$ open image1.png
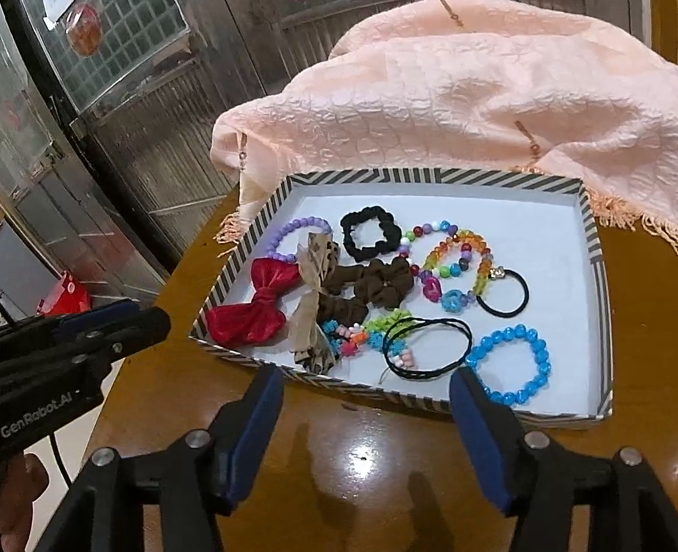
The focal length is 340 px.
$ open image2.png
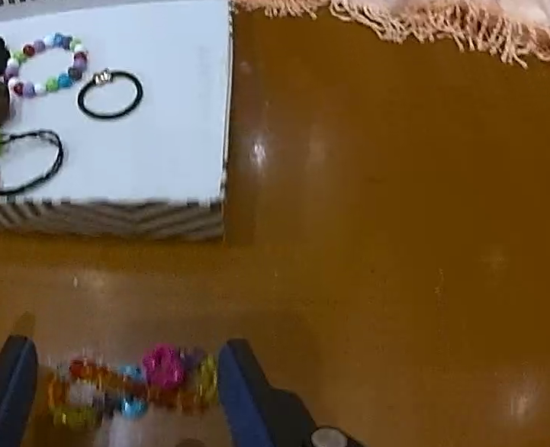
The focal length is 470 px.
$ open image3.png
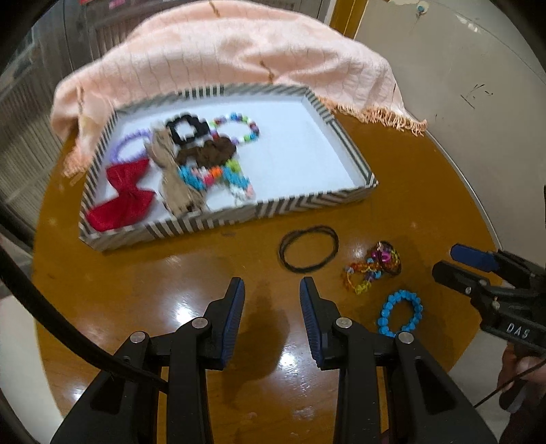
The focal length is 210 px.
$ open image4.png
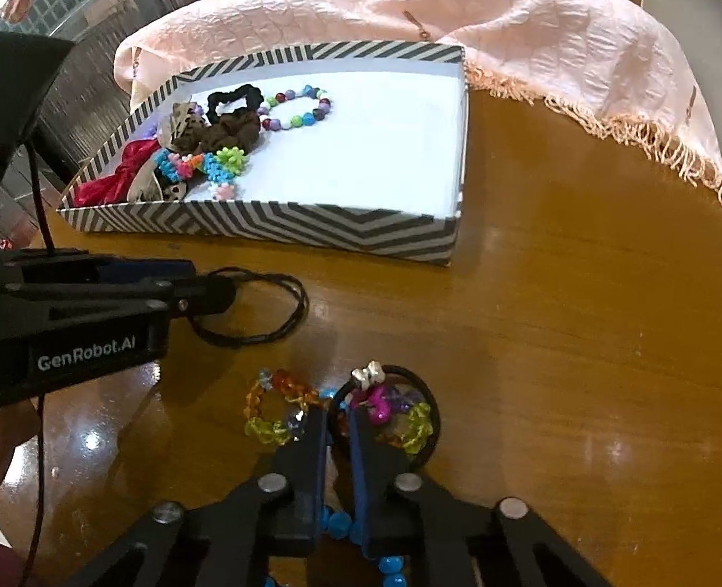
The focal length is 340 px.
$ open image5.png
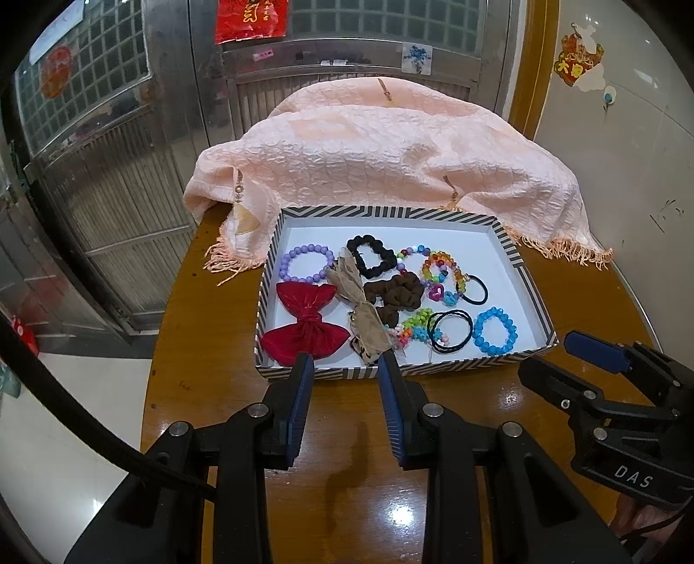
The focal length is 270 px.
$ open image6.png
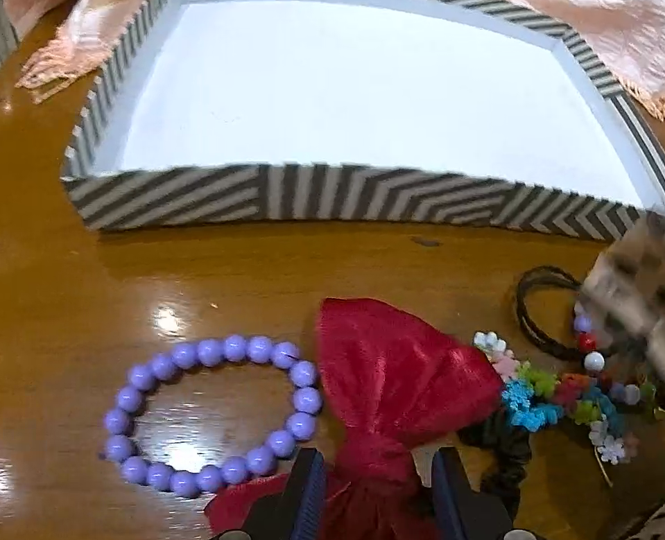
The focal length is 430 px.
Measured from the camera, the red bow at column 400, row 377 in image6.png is 11.7 centimeters away.
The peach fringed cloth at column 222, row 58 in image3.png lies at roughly 25.7 centimeters from the camera.
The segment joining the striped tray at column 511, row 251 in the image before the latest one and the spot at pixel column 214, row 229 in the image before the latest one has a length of 46.3 centimeters.
